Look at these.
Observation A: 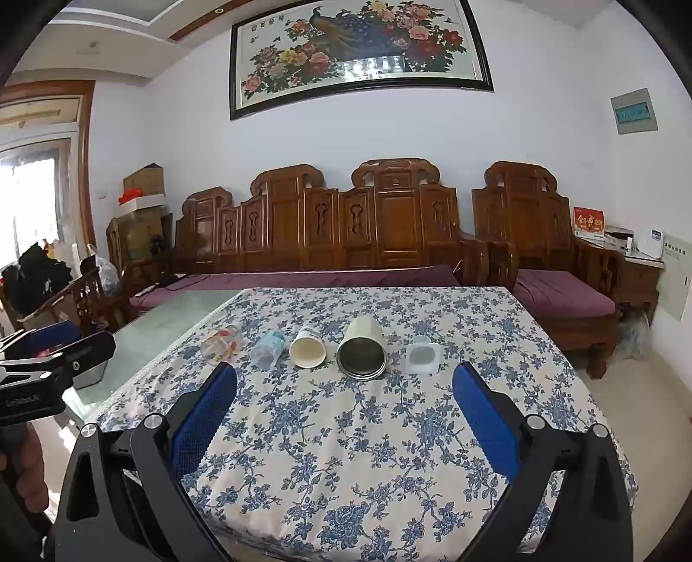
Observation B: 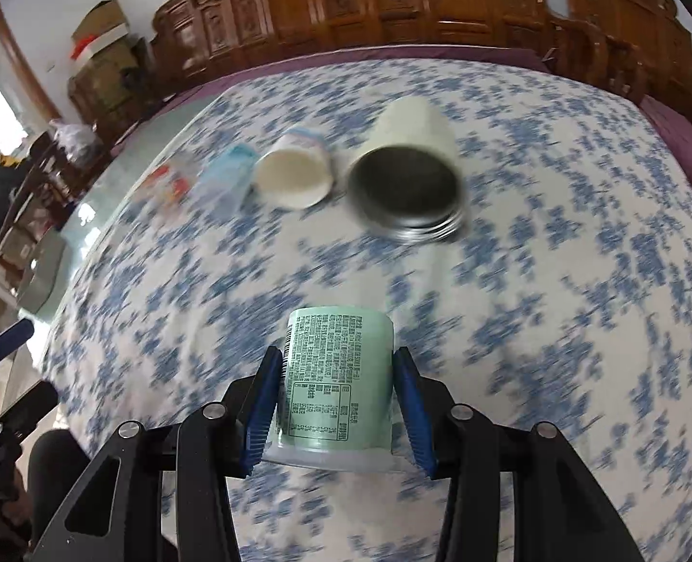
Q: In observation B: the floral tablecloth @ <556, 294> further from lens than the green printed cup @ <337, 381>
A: Yes.
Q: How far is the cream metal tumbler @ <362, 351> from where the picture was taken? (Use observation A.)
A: 48 centimeters.
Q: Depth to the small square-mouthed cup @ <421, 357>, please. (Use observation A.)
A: 46 centimeters.
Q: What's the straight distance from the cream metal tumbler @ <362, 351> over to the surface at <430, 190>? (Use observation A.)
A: 124 centimeters.
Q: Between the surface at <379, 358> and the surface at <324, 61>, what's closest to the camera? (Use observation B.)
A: The surface at <379, 358>.
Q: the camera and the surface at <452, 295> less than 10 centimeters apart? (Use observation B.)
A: No.
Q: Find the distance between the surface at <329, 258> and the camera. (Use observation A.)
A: 159 centimeters.
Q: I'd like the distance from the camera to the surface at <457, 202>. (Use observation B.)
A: 21 centimeters.
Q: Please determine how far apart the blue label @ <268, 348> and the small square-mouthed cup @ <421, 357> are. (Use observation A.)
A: 30 centimeters.
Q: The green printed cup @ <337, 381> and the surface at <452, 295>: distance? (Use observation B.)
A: 13 centimeters.
